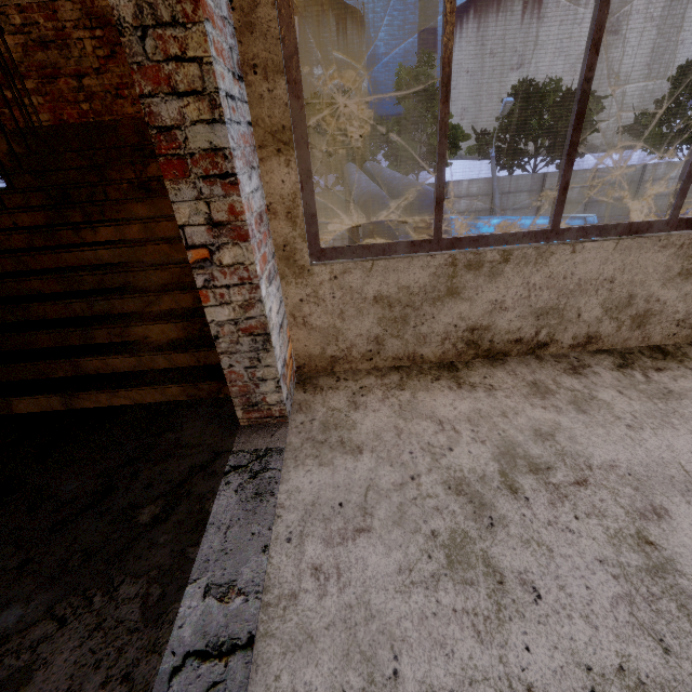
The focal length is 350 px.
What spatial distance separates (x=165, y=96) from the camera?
1288mm

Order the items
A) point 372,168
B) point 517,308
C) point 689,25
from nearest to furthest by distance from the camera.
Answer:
point 517,308
point 372,168
point 689,25

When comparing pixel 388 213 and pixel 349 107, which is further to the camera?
pixel 349 107

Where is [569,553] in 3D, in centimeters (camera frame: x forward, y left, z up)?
(135, -87, -81)

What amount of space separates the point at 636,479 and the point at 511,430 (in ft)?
1.80

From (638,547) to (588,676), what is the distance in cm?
55

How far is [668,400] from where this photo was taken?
2029mm

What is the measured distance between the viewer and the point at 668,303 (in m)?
2.36

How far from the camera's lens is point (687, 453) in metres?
1.70

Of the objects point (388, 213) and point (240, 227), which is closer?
point (240, 227)

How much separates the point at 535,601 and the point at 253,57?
8.39 ft

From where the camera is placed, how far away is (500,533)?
1438mm

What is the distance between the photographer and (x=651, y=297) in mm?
2338

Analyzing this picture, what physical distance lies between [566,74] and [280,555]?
320 ft

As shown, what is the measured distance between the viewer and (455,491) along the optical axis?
63.9 inches

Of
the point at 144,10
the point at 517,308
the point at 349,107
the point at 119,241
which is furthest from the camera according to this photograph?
the point at 349,107

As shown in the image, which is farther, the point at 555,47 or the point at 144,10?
the point at 555,47

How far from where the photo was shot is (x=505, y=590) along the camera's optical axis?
1258 millimetres

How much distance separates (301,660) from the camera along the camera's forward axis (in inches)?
44.6

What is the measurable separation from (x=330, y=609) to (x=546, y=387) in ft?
5.86

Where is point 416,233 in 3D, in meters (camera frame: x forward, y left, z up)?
(5.54, -1.13, 1.81)

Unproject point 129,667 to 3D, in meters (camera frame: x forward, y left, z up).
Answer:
(1.14, 0.71, -1.06)

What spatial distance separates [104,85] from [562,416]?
21.5ft
